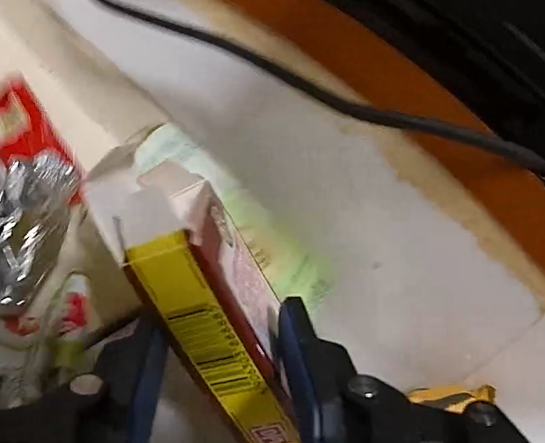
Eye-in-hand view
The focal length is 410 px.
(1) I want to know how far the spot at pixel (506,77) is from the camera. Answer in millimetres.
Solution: 156 millimetres
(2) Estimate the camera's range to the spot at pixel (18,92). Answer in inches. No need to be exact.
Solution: 7 inches
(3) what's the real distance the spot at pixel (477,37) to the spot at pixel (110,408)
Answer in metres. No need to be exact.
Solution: 0.18 metres
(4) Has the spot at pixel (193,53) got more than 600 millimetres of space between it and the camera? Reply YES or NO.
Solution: NO
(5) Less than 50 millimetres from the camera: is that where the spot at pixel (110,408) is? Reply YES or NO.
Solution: NO
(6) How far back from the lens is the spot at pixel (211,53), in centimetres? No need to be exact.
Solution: 22 centimetres
